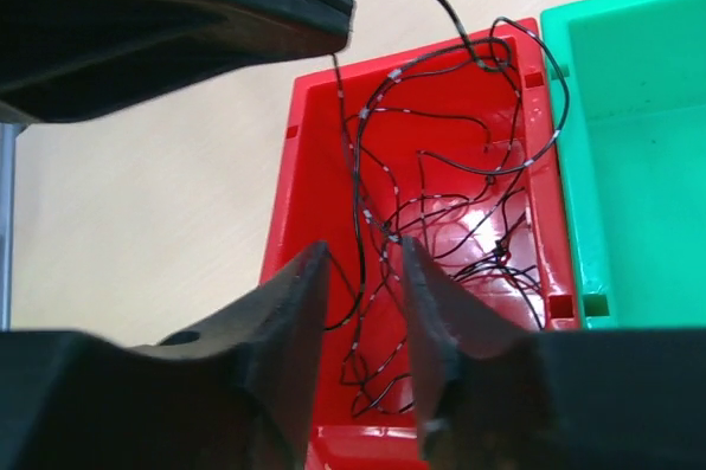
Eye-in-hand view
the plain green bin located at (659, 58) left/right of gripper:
right
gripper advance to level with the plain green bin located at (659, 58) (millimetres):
88
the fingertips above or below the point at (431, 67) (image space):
below
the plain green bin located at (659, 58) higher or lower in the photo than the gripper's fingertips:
higher
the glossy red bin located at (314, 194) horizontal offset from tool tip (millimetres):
left 26
